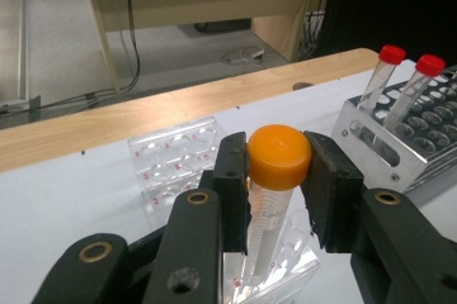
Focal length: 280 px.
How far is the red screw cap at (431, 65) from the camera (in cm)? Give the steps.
Physical size ~ 2.0 cm
Edge pixels: (419, 59), (440, 70)
Size in pixels = sqrt((440 - 419)**2 + (70 - 59)**2) = 24 px
Distance = focal length * physical size / size in pixels = 280 * 2.0 / 24 = 23.3 cm
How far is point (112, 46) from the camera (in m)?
1.859
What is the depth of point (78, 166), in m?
0.291
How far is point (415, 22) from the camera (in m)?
1.058
